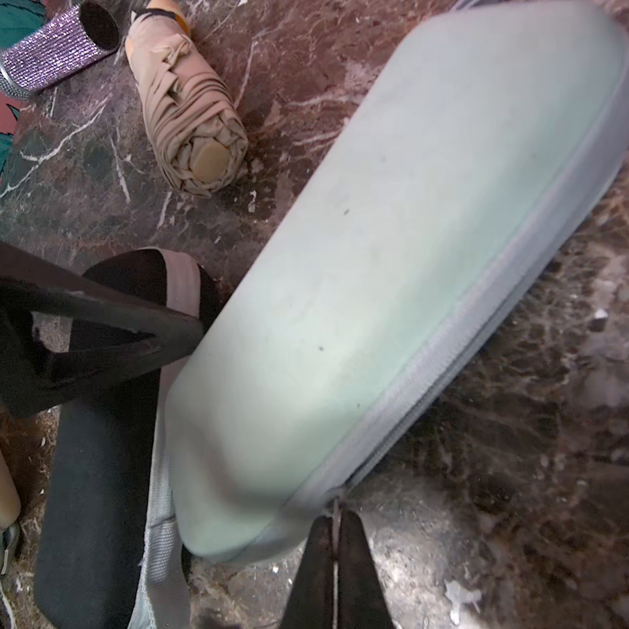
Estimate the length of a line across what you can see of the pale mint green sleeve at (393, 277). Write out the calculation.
True size ≈ 7.3 cm
Edges: (294, 203), (482, 344)
Size in pixels = √((482 − 294)² + (344 − 203)²) = 235 px
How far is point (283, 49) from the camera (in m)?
0.210
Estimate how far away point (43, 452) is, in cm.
28.6
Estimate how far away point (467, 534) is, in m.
0.119
